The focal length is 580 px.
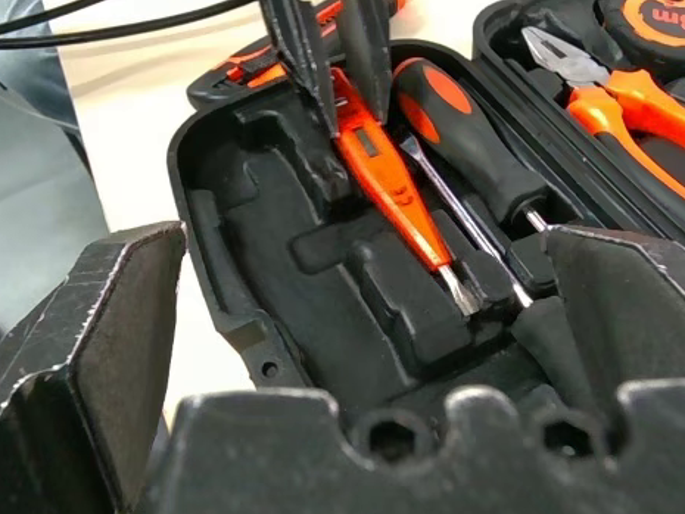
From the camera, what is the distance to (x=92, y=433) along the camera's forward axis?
6.3 centimetres

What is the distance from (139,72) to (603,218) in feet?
0.774

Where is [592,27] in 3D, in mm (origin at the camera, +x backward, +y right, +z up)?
(-275, 119, 110)

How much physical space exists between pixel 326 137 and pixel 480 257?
8.1 centimetres

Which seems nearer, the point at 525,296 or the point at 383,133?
the point at 525,296

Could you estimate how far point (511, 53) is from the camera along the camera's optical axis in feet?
0.903

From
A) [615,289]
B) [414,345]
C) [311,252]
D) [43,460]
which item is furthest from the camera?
[311,252]

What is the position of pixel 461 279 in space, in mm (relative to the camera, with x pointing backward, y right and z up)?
(-206, 42, -7)

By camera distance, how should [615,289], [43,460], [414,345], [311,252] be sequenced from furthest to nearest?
1. [311,252]
2. [414,345]
3. [615,289]
4. [43,460]

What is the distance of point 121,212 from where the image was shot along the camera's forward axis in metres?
0.251

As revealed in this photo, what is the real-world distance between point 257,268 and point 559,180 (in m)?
0.121

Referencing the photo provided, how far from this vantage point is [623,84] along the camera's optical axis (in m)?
0.246

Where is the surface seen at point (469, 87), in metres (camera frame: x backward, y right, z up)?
(-0.255, 0.056, 0.075)

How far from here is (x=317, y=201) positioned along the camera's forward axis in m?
0.238

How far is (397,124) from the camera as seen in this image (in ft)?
0.833

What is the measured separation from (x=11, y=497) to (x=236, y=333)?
13.0 centimetres

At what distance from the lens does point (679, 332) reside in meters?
0.069

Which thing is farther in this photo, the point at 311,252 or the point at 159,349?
the point at 311,252

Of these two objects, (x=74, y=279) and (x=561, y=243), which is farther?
(x=561, y=243)

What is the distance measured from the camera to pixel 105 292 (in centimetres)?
6.8

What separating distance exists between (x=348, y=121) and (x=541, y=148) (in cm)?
7.7

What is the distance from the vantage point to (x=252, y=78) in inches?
10.87

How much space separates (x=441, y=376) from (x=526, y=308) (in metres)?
0.036
